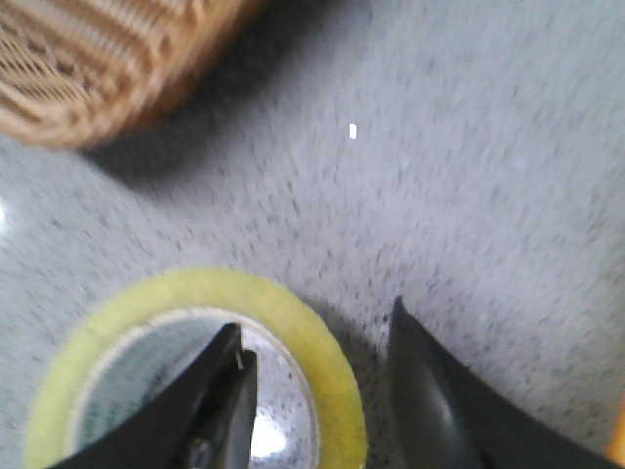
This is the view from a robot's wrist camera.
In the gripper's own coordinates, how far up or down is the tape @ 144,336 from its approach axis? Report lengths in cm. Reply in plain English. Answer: The up/down move of the end effector in its own frame that lines it up with the tape @ 144,336 is 2.4 cm down.
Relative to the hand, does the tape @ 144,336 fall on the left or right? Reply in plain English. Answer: For alignment with the tape @ 144,336, the direction of travel is left.
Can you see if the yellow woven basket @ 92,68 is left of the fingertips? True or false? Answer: True
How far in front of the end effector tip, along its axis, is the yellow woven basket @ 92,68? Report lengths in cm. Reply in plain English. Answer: The approach depth from the fingertips to the yellow woven basket @ 92,68 is about 16.0 cm.
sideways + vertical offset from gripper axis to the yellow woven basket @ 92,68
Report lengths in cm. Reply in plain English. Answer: To center the yellow woven basket @ 92,68 on the tool axis, the gripper moves 11.5 cm left and 5.8 cm up.
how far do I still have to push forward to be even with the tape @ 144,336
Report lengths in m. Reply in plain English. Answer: The approach-axis offset between the TCP and the tape @ 144,336 is 0.044 m.
